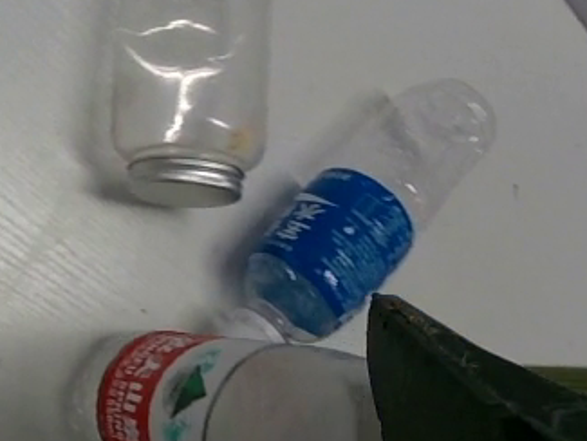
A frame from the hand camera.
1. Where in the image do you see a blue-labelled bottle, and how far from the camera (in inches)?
(342, 237), 13.6 inches
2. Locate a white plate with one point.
I can't spot any white plate.
